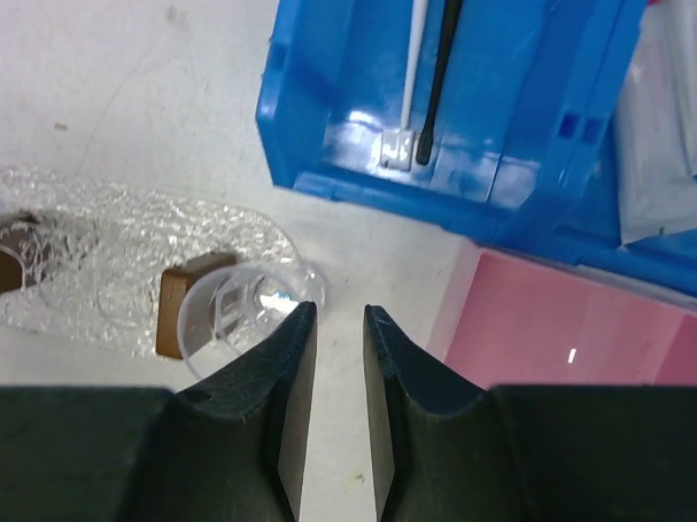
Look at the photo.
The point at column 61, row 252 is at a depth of 0.370 meters.
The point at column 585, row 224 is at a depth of 0.310 meters.
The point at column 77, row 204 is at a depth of 0.363 meters.
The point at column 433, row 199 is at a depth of 0.291 meters.
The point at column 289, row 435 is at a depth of 0.082 meters.
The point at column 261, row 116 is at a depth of 0.221 meters.
